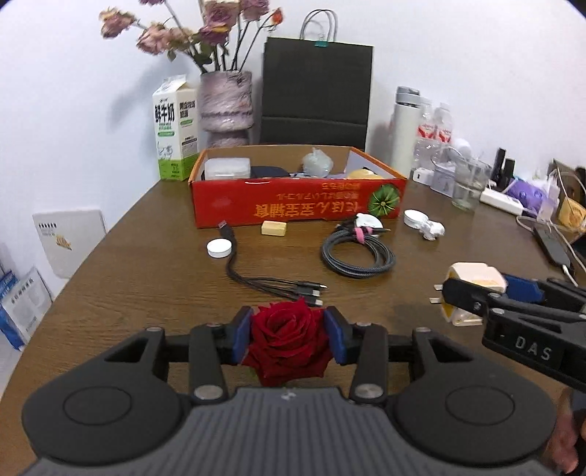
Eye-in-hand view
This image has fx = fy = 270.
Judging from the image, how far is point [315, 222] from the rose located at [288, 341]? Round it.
Estimated: 11 in.

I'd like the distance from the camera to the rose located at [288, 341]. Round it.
5 in, roughly.

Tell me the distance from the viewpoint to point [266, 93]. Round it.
Around 21 in.

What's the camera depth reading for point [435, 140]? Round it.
The depth is 26 in.

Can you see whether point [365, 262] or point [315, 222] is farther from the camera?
Farther: point [315, 222]

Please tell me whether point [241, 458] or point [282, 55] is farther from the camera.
Point [282, 55] is deeper.

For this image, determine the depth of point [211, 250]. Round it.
It's 12 in away.

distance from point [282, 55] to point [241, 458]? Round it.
That's roughly 26 in.

